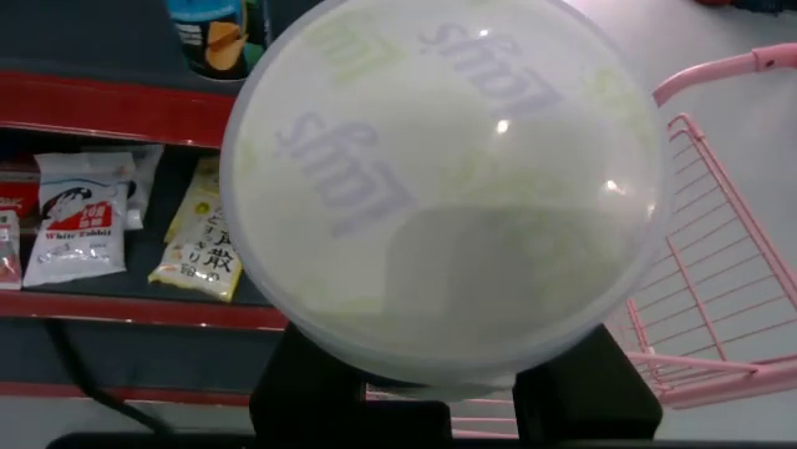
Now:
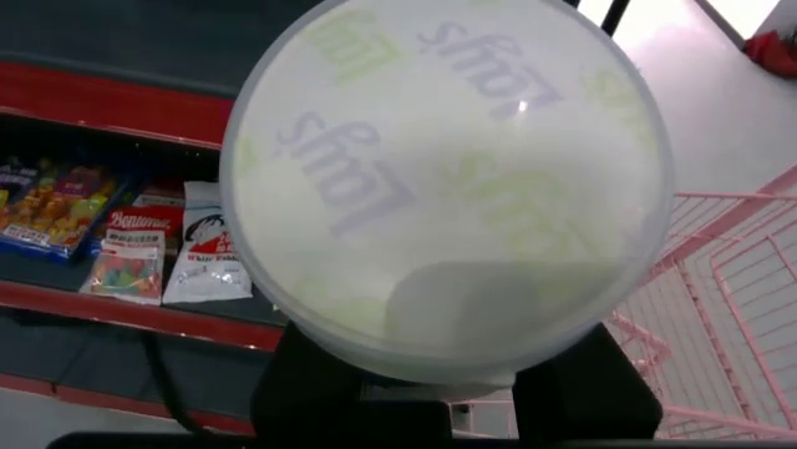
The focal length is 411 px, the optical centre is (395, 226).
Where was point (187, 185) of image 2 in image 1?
[39, 157]
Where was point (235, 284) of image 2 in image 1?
[104, 260]
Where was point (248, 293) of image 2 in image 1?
[121, 268]
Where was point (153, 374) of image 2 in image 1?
[60, 357]
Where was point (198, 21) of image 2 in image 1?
out of view
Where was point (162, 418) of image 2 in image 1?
[76, 398]
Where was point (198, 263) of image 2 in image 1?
[59, 241]
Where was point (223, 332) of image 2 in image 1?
[98, 309]
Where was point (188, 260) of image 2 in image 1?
[47, 238]
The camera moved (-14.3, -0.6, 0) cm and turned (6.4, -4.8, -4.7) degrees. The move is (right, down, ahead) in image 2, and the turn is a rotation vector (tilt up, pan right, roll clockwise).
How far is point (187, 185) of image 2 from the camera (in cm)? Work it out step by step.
Same point in image 1: (39, 157)
Lens distortion: small
Without the rotation = (39, 157) rotated by (-6.4, 4.8, 4.7) degrees = (104, 181)
Disparity in x = 104 - 187 = -83 px
Pixels from centre = 104 - 395 = -291 px
Depth = (focal length · move right - pixels from centre · move ahead) / disparity = (411 · (-14.3) - (-291) · 0) / (-83) = (-5877.3 - 0) / (-83) = -5877.3 / (-83) = 70.8 cm
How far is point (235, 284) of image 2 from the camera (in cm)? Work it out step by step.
Same point in image 1: (104, 260)
Lens distortion: small
Without the rotation = (104, 260) rotated by (-6.4, 4.8, 4.7) degrees = (146, 282)
Disparity in x = 146 - 235 = -89 px
Pixels from centre = 146 - 395 = -249 px
Depth = (focal length · move right - pixels from centre · move ahead) / disparity = (411 · (-14.3) - (-249) · 0) / (-89) = (-5877.3 - 0) / (-89) = -5877.3 / (-89) = 66.0 cm
